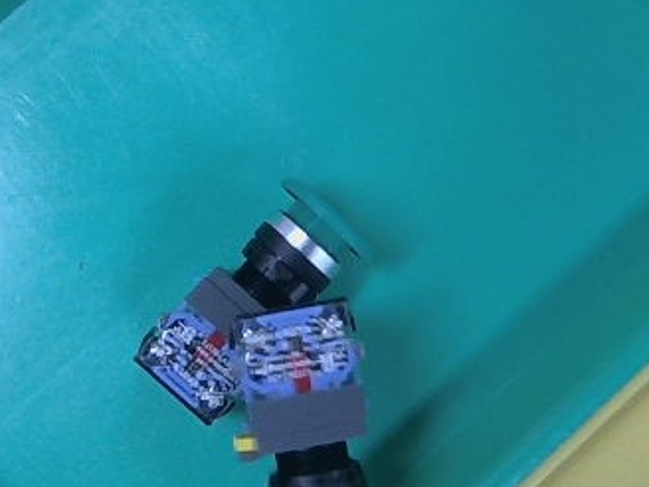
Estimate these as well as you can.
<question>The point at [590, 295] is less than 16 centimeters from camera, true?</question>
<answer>Nope.</answer>
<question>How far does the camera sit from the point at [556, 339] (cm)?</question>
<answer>Around 31.8 centimeters.</answer>
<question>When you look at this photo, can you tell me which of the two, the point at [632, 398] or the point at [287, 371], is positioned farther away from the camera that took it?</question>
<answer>The point at [632, 398].</answer>
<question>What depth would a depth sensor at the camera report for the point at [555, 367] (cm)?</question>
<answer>Around 31.1 centimeters.</answer>
